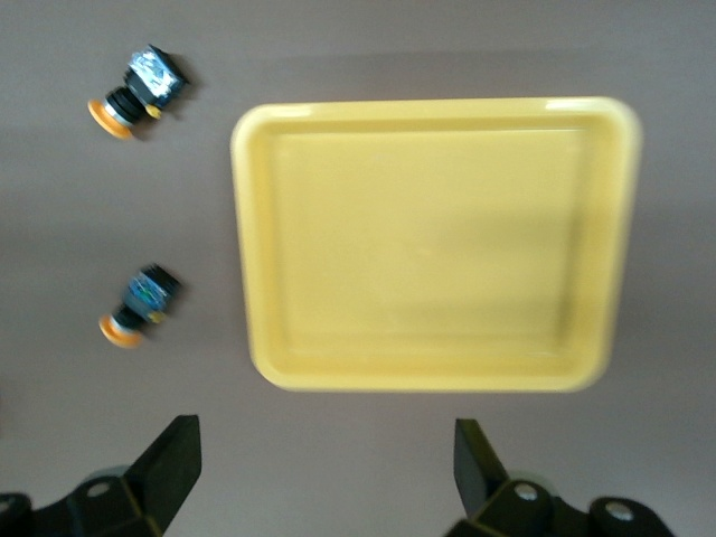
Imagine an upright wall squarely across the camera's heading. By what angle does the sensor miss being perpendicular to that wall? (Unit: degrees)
Approx. 16 degrees.
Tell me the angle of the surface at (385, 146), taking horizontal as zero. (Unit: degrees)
Approx. 2 degrees.
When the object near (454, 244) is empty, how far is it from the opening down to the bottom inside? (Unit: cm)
Approx. 2.8 centimeters.
